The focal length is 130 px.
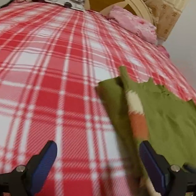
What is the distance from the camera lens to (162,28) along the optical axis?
1530 mm

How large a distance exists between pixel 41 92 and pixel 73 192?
141mm

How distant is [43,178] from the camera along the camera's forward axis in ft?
0.246

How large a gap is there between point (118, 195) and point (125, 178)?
2.5cm

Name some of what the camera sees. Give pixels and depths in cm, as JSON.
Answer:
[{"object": "small green knit garment", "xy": [174, 124], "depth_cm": 22.8}, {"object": "pink cloth", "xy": [134, 23], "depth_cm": 113.2}]

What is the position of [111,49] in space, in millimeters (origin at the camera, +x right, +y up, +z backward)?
(50, 179, -447)

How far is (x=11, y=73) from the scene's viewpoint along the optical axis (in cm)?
17.9

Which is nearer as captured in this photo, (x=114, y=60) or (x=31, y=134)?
(x=31, y=134)

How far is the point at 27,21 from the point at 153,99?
0.516 m

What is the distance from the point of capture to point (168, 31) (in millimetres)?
1545

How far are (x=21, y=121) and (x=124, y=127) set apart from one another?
0.137 metres

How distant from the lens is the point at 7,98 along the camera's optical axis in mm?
146

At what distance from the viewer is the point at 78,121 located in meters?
0.171

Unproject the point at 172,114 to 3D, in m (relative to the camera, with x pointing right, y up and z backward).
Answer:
(0.187, -0.038, -0.282)

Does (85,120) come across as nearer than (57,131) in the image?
No

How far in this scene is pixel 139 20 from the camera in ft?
3.872

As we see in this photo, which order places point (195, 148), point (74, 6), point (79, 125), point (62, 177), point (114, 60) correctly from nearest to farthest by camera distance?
point (62, 177) < point (79, 125) < point (195, 148) < point (114, 60) < point (74, 6)

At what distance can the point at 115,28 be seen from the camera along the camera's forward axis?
90.2 centimetres
